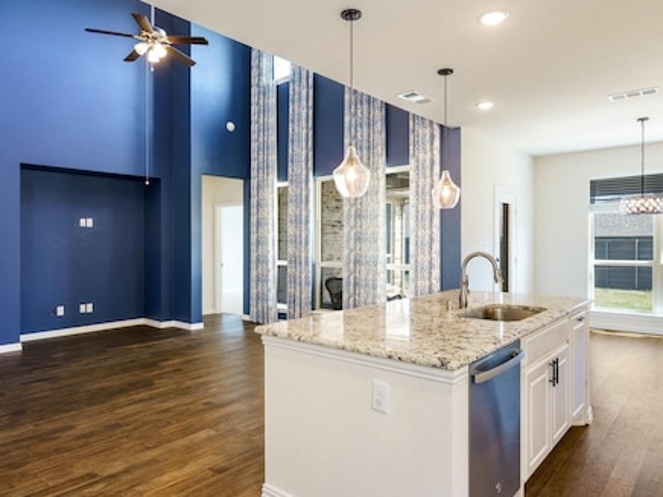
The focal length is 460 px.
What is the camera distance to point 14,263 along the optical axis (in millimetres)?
5778

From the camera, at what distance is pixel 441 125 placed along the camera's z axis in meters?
5.88

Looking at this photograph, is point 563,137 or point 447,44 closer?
point 447,44

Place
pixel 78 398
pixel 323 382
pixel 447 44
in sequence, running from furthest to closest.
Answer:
pixel 78 398 > pixel 447 44 > pixel 323 382

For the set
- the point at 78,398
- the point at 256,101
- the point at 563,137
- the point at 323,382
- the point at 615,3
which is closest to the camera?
the point at 323,382

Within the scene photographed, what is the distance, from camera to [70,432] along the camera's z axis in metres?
3.36

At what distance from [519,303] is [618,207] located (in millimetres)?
5044

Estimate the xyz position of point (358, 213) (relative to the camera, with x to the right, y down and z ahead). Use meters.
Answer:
(0.39, -0.49, 6.40)

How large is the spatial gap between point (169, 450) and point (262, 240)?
15.5ft

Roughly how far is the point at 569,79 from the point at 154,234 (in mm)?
6199

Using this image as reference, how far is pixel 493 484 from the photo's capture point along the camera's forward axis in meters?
2.06

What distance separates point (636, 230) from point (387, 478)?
676cm

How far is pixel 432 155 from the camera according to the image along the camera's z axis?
19.2 ft

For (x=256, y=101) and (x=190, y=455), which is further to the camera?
(x=256, y=101)

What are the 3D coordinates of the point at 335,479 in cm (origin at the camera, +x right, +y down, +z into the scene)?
(2, 107, 213)

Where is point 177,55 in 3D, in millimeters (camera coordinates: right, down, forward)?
(-1730, -2183, 5223)

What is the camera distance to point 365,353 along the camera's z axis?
1.94 metres

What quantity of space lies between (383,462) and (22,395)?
366cm

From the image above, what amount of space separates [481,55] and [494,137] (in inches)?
118

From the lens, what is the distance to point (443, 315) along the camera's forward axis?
2742 millimetres

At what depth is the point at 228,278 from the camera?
9012 millimetres

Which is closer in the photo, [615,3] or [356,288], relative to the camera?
[615,3]

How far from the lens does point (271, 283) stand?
7440mm
